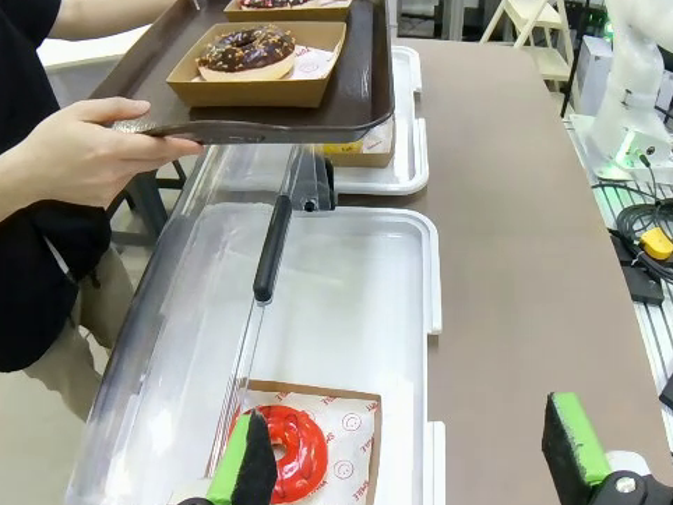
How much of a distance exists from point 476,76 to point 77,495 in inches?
36.51

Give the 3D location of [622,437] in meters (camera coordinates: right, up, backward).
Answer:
(0.284, -0.185, -0.426)

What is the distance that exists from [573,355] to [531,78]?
2.072 ft

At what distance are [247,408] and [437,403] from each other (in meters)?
0.182

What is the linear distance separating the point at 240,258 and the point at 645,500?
55.3 cm

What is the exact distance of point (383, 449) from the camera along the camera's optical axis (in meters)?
0.433

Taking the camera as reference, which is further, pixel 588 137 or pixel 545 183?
pixel 588 137

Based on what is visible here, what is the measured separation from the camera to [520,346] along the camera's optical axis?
50.9 cm

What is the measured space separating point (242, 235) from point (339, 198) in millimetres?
140

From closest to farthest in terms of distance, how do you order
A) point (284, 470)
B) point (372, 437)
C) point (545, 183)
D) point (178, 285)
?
point (284, 470)
point (372, 437)
point (178, 285)
point (545, 183)

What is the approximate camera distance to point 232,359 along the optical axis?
50.7 cm

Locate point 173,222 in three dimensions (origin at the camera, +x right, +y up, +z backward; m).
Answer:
(-0.204, 0.038, -0.612)

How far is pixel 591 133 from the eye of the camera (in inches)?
38.28

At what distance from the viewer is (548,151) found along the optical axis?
746 millimetres

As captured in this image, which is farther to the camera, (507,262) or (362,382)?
(507,262)

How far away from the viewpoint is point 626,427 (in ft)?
1.417

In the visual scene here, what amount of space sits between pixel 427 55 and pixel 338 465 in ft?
2.770

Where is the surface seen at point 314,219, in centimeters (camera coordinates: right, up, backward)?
(-2.7, 4.1, -62.4)

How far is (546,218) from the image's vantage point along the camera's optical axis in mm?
640

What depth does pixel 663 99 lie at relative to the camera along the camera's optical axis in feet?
6.470

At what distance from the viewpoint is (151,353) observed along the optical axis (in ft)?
1.658

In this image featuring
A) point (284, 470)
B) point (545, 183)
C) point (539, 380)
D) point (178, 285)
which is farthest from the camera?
point (545, 183)
